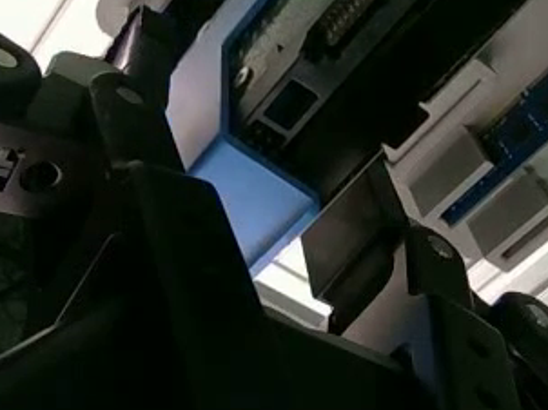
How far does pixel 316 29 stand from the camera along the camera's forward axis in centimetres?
11.3

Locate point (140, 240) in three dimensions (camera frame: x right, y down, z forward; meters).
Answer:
(-0.016, 0.004, 0.086)

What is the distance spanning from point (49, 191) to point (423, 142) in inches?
8.23

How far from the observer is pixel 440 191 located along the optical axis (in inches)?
11.61

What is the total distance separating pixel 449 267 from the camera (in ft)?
0.417

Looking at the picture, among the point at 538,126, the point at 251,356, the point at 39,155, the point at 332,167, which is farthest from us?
the point at 538,126

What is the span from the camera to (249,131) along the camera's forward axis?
119mm

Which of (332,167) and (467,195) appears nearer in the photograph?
(332,167)

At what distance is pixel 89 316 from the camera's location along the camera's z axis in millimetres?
81

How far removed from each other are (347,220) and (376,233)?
10mm

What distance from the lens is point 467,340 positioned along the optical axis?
10.3 centimetres

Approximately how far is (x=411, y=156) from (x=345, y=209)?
15.8 centimetres

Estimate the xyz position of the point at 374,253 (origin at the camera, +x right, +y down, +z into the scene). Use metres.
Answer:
(0.018, 0.008, 0.132)

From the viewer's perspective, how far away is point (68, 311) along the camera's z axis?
95mm

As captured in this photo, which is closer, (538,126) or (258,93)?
(258,93)

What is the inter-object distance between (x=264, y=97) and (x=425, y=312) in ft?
0.135

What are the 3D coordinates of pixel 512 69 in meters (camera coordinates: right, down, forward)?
(0.091, -0.053, 0.284)

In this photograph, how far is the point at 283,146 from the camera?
4.76 inches

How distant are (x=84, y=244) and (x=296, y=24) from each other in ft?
0.168

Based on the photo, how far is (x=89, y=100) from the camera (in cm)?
11.0

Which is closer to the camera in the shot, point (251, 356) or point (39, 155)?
point (251, 356)

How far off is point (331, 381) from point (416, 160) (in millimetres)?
217

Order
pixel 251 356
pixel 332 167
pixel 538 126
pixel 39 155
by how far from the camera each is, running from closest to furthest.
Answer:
pixel 251 356
pixel 39 155
pixel 332 167
pixel 538 126
